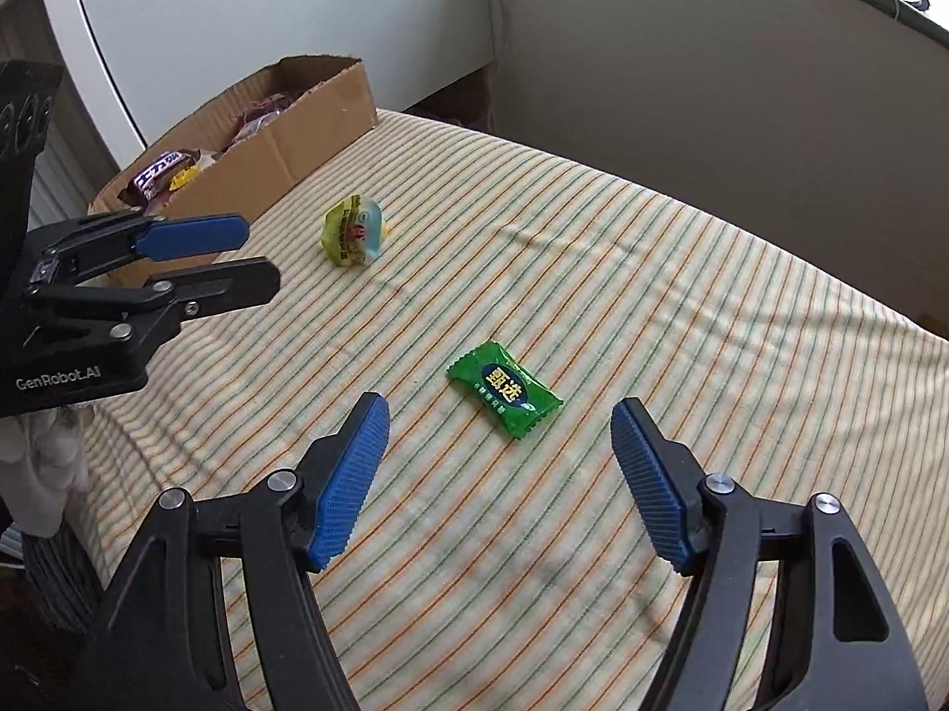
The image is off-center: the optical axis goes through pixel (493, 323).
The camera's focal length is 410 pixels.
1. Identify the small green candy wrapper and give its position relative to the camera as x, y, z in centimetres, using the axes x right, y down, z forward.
0.4, 3.7, 16.3
